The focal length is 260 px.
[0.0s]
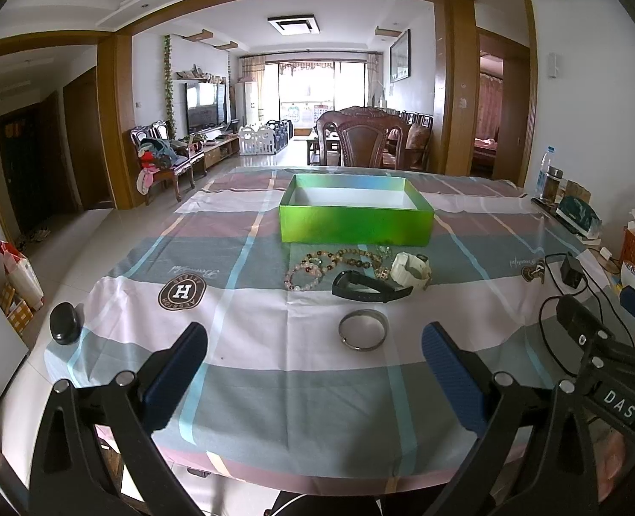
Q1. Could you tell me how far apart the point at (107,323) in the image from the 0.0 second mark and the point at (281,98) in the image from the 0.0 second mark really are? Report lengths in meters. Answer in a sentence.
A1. The 3D distance between the point at (107,323) in the image from the 0.0 second mark and the point at (281,98) in the image from the 0.0 second mark comes to 6.199 m.

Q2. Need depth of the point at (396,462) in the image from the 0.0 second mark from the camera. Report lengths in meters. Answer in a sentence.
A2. Seen from the camera, the point at (396,462) in the image from the 0.0 second mark lies at a depth of 0.171 m.

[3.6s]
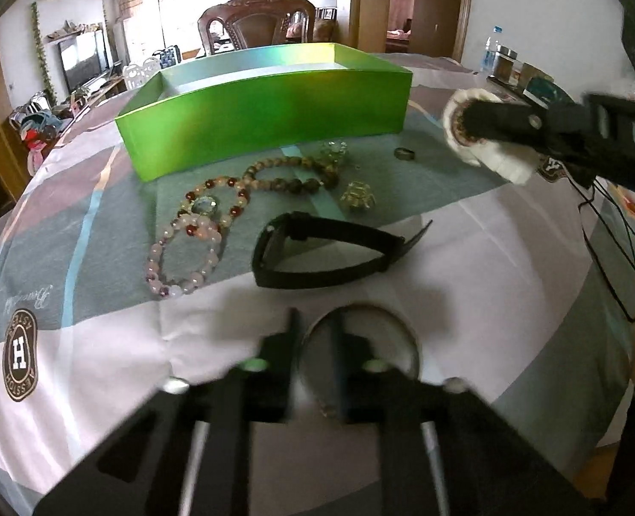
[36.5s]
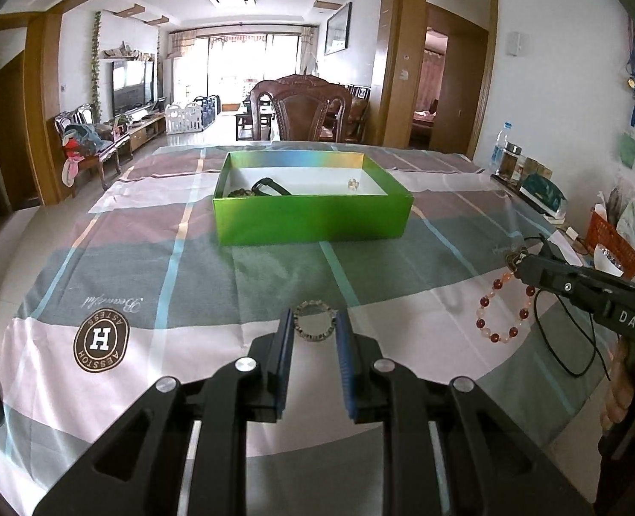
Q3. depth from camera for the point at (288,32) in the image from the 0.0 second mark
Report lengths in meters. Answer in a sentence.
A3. The camera is separated from the point at (288,32) in the image from the 0.0 second mark by 3.399 m.

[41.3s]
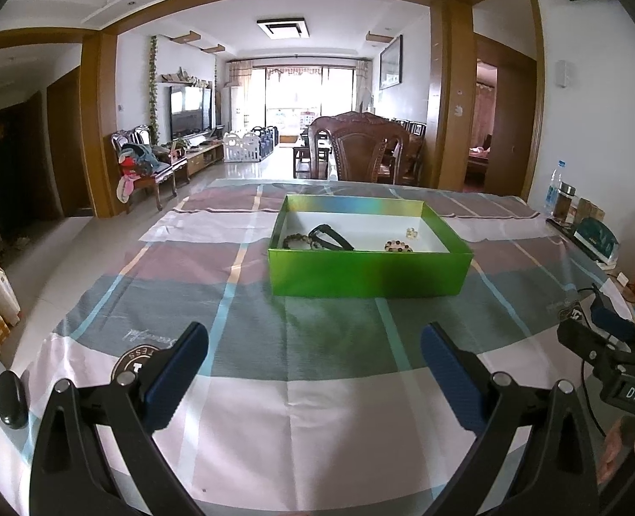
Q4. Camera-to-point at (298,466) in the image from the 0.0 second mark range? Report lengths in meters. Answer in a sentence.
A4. The camera's distance to the point at (298,466) in the image from the 0.0 second mark comes out to 0.172 m.

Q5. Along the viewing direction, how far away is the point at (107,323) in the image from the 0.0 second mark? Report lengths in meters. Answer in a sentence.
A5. The point at (107,323) in the image from the 0.0 second mark is at a depth of 0.282 m.

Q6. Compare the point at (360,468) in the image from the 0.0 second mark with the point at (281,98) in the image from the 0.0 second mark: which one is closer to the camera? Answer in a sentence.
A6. Between the point at (281,98) in the image from the 0.0 second mark and the point at (360,468) in the image from the 0.0 second mark, the nearer to the camera turns out to be the point at (360,468) in the image from the 0.0 second mark.

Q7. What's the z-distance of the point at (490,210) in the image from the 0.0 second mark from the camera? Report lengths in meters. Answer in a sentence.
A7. Seen from the camera, the point at (490,210) in the image from the 0.0 second mark lies at a depth of 0.634 m.

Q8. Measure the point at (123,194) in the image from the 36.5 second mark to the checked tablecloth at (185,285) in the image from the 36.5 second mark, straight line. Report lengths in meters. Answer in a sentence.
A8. The checked tablecloth at (185,285) in the image from the 36.5 second mark lies at a distance from the point at (123,194) in the image from the 36.5 second mark of about 0.345 m.

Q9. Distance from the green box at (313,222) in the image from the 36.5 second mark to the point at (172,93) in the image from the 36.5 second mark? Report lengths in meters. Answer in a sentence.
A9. The distance separating the point at (172,93) in the image from the 36.5 second mark and the green box at (313,222) in the image from the 36.5 second mark is roughly 6.119 m.

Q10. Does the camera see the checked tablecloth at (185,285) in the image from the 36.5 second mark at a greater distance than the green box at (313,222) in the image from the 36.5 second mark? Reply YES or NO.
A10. NO

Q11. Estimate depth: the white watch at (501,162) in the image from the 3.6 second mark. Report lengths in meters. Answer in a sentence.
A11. From where the picture was taken, the white watch at (501,162) in the image from the 3.6 second mark is about 0.100 m away.

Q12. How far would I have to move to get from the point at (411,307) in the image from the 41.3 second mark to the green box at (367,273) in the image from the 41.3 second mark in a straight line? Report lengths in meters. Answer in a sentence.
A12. The point at (411,307) in the image from the 41.3 second mark and the green box at (367,273) in the image from the 41.3 second mark sit about 0.080 m from each other.

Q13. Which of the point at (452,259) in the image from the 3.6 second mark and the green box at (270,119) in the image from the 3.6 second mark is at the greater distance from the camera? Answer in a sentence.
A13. Of the two, the point at (452,259) in the image from the 3.6 second mark and the green box at (270,119) in the image from the 3.6 second mark, the farther is the green box at (270,119) in the image from the 3.6 second mark.

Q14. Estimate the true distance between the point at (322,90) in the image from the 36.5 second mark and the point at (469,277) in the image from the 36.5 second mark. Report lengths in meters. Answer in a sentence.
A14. Between the point at (322,90) in the image from the 36.5 second mark and the point at (469,277) in the image from the 36.5 second mark, the distance is 1.009 m.

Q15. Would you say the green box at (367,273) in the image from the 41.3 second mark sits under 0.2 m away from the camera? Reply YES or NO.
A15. NO

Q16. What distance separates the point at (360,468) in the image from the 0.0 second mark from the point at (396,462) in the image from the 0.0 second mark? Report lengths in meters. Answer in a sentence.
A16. A straight line from the point at (360,468) in the image from the 0.0 second mark to the point at (396,462) in the image from the 0.0 second mark would be 0.033 m long.

